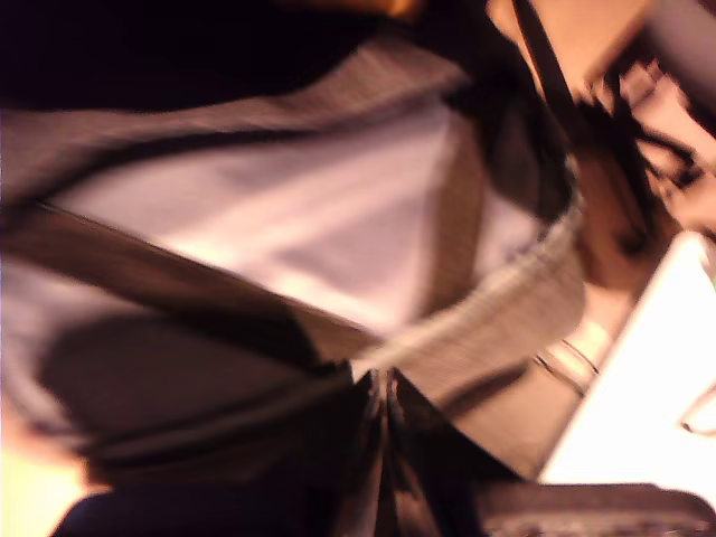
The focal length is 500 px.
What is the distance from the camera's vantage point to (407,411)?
0.105 m

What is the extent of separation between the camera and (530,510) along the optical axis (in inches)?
2.11

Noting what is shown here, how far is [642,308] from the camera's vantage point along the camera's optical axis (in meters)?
0.377

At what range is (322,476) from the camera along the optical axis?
3.17 inches

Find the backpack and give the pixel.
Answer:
(335, 213)

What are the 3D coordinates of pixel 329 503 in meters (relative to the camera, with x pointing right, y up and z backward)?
(-0.005, -0.032, -0.071)

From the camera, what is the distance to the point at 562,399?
0.332 meters

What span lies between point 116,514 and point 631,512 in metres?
0.054

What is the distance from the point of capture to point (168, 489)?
0.058 m

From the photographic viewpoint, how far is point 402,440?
10.0cm

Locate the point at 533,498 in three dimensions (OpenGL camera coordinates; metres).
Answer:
(0.018, -0.024, -0.055)

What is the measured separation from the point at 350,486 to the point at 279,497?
3.2 centimetres

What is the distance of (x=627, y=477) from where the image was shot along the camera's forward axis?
12.67 inches
